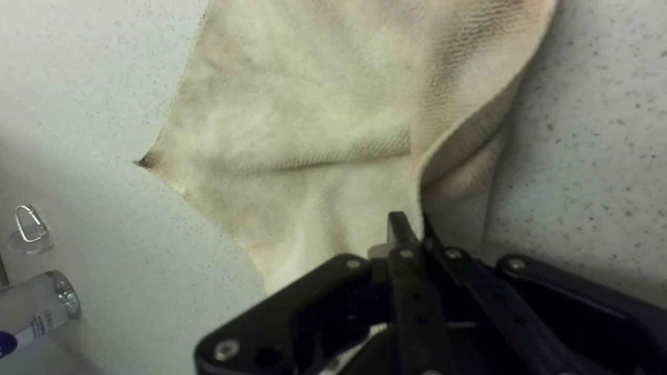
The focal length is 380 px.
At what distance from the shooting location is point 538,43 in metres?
0.140

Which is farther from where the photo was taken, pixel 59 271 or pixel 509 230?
pixel 59 271

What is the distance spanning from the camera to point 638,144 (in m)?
0.137

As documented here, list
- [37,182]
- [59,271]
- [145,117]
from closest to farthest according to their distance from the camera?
1. [145,117]
2. [37,182]
3. [59,271]

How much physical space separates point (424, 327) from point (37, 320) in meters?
0.581

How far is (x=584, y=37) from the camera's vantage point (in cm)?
13.5

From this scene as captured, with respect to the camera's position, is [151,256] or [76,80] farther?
[151,256]

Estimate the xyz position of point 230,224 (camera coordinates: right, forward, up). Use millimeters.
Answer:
(-72, 262, -25)

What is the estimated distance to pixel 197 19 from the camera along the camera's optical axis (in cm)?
22.8

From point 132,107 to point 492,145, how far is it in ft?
0.869

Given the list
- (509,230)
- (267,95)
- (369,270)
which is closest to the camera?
(369,270)

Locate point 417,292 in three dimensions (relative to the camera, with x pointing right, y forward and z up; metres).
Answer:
(0.022, 0.099, -0.027)

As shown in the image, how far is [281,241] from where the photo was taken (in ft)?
0.798

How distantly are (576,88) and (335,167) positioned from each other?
112 millimetres

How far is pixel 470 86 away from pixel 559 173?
5.0 cm

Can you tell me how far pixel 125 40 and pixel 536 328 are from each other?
300mm

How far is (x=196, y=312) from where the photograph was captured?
0.349m

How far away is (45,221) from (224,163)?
38.0cm

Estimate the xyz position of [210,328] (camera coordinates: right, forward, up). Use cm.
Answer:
(-11.2, 34.4, -12.7)

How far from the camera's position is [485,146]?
154 millimetres

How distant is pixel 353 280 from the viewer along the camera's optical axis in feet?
0.373

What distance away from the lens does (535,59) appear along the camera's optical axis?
0.144m

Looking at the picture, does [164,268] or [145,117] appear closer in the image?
[145,117]
